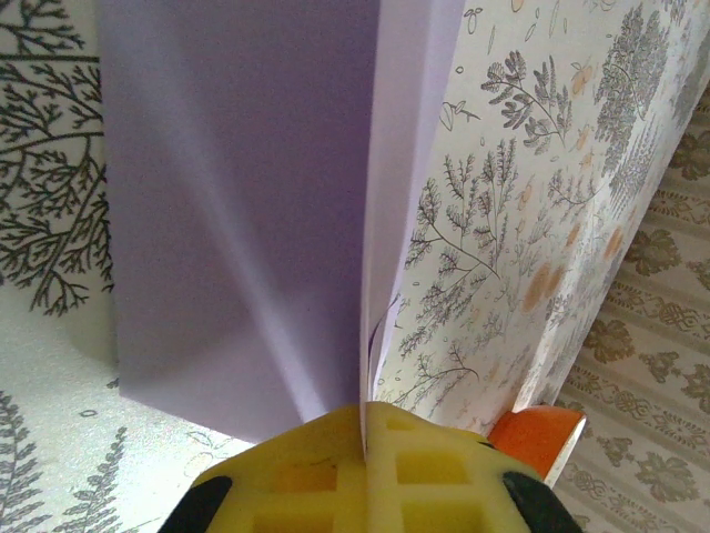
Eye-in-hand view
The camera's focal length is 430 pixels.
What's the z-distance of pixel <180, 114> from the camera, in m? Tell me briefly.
From the viewpoint of this photo, pixel <180, 114> is 0.078 m away.

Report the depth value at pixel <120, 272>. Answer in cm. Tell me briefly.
Pixel <120, 272> appears at a camera distance of 8.2 cm.

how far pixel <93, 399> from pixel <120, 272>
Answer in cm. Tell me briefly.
Pixel <120, 272> lies at a distance from pixel <93, 399> of about 2.9 cm.

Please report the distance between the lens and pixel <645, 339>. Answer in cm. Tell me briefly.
In this image, the depth of pixel <645, 339> is roughly 59.6 cm.

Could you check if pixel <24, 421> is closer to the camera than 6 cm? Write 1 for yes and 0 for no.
0

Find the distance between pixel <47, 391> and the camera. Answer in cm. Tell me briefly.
The camera is separated from pixel <47, 391> by 8.1 cm.

